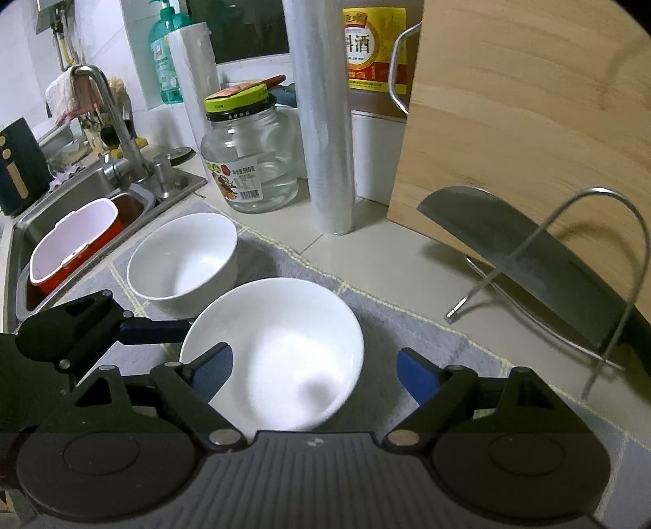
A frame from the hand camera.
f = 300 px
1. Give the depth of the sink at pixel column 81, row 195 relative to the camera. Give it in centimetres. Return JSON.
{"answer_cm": 70.3}
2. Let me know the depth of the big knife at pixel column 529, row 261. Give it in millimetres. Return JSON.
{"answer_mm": 164}
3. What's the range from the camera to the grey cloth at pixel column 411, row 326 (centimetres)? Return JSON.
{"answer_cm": 22.9}
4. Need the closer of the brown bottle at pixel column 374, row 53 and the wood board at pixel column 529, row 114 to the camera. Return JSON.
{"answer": "wood board"}
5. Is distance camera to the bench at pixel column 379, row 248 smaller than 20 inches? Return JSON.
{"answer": true}
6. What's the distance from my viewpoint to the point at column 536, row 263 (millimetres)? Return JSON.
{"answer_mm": 161}
